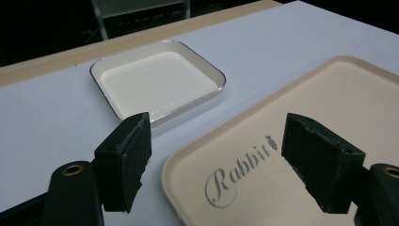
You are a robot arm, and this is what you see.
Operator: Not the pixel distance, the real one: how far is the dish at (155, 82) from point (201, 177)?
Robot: ~16.6cm
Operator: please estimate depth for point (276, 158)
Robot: ~22.1cm
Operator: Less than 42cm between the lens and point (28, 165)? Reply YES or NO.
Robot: YES
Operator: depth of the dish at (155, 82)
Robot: ~30.7cm
